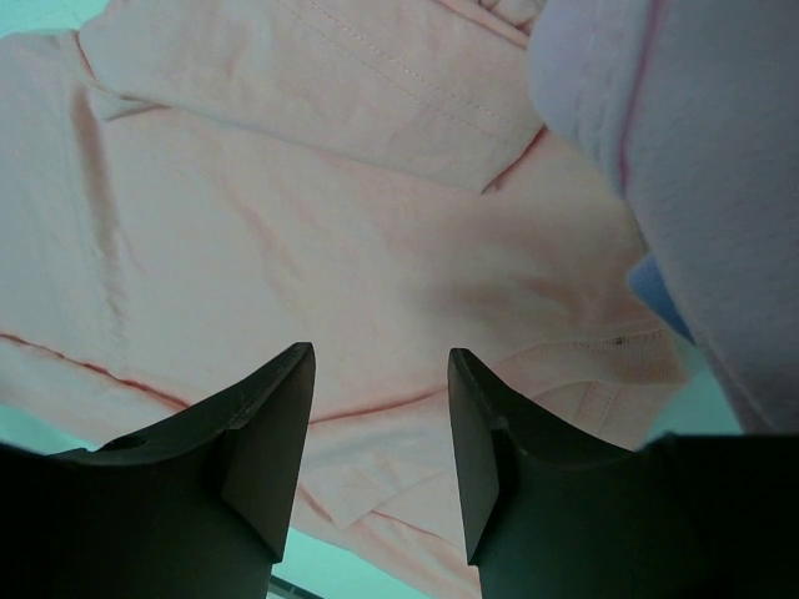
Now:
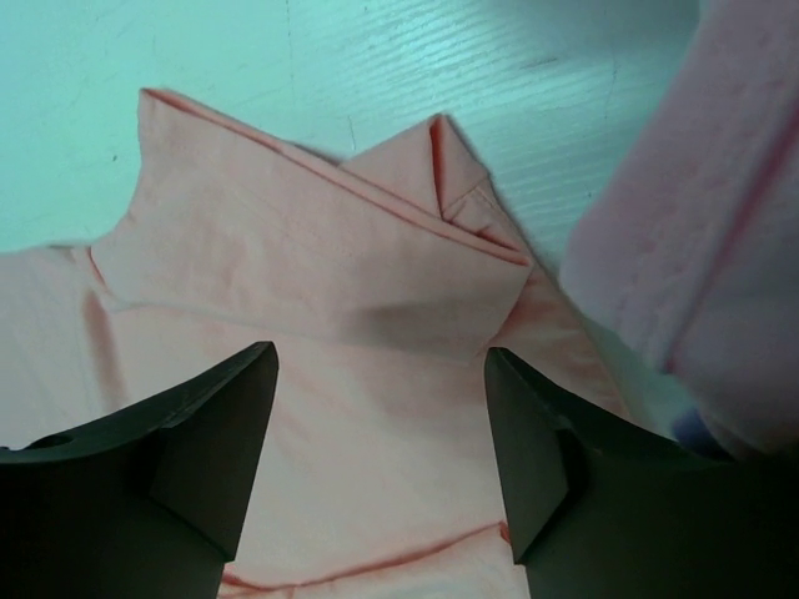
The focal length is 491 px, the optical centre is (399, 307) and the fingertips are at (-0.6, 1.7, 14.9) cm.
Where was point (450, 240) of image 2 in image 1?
[485, 29]
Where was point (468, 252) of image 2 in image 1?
[504, 47]
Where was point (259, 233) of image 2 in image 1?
[267, 16]
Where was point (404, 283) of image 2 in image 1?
[425, 81]
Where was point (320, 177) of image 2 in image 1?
out of view
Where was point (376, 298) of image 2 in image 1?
[392, 100]
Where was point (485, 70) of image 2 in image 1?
out of view
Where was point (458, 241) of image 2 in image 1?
[495, 32]
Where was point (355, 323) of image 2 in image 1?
[366, 133]
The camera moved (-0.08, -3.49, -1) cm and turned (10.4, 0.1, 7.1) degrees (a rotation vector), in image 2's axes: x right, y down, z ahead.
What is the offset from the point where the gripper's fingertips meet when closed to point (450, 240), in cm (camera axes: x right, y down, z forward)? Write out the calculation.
Same point in image 1: (485, 29)
Lens distortion: small
Corrected for the turn = (485, 29) rotated by (-10.4, -0.1, -7.1) degrees = (450, 129)
Parallax in y = 129 - 240 = -111 px
Pixels from centre = 129 - 307 = -178 px
Depth = (focal length * move down - pixels from centre * move ahead) / parallax = (491 * (-3.49) - (-178) * (-1)) / (-111) = (-1713.59 - 178) / (-111) = -1891.59 / (-111) = 17.0 cm
Right of the camera = (x - centre x) * depth / focal length = (450 - 399) * 17.0 / 491 = 1.8 cm
Down from the camera = (y - centre y) * depth / focal length = (240 - 307) * 17.0 / 491 = -2.3 cm
Offset = (right, down, depth) - fingertips = (1.8, -2.3, 17.0) - (-0.6, 1.7, 14.9) = (2.4, -4.0, 2.1) cm
Would the fingertips close on that exact spot? no
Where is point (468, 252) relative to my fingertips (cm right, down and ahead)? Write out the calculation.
Same point in image 1: (504, 47)
Lens distortion: small
Corrected for the turn = (504, 47) rotated by (-10.4, -0.1, -7.1) degrees = (470, 142)
Parallax in y = 142 - 252 = -110 px
Pixels from centre = 142 - 307 = -165 px
Depth = (focal length * move down - pixels from centre * move ahead) / parallax = (491 * (-3.49) - (-165) * (-1)) / (-110) = (-1713.59 - 165) / (-110) = -1878.59 / (-110) = 17.1 cm
Right of the camera = (x - centre x) * depth / focal length = (468 - 399) * 17.1 / 491 = 2.4 cm
Down from the camera = (y - centre y) * depth / focal length = (252 - 307) * 17.1 / 491 = -1.9 cm
Offset = (right, down, depth) - fingertips = (2.4, -1.9, 17.1) - (-0.6, 1.7, 14.9) = (3.0, -3.6, 2.2) cm
Would the fingertips close on that exact spot? no
